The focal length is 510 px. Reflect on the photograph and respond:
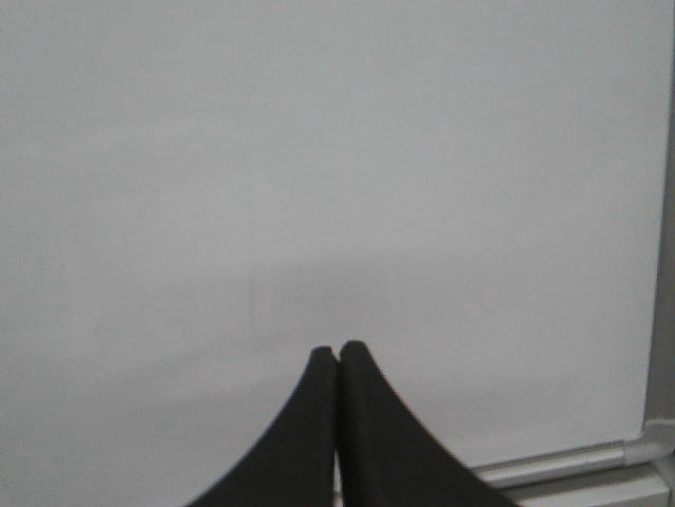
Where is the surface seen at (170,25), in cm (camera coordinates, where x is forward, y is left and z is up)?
(19.2, 6.3, 8.0)

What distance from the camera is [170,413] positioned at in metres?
0.256

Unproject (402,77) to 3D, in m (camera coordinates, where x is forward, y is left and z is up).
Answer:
(0.207, -0.024, 0.066)

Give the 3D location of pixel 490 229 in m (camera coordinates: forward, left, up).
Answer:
(0.233, -0.067, 0.006)

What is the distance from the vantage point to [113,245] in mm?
215

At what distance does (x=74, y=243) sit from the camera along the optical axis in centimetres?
21.3

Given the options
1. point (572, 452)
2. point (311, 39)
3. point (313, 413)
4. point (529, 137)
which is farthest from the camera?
point (572, 452)

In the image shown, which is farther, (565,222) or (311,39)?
(565,222)

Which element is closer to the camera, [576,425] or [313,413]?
[313,413]

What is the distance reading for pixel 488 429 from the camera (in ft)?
0.921

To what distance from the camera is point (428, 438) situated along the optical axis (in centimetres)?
7.7

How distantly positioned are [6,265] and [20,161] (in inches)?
1.76

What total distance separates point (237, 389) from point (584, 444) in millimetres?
195

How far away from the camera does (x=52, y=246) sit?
0.213 m

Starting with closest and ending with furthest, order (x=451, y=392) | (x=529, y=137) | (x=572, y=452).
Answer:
(x=529, y=137) → (x=451, y=392) → (x=572, y=452)

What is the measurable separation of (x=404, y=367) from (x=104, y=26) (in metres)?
0.195

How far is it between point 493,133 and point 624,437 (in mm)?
196

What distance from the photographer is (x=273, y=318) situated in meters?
0.237

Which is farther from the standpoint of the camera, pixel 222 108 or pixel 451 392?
pixel 451 392

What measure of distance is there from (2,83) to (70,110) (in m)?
0.025

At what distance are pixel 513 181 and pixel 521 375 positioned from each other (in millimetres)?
103

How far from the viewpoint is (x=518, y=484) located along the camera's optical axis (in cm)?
29.7

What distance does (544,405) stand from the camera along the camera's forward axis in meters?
0.275
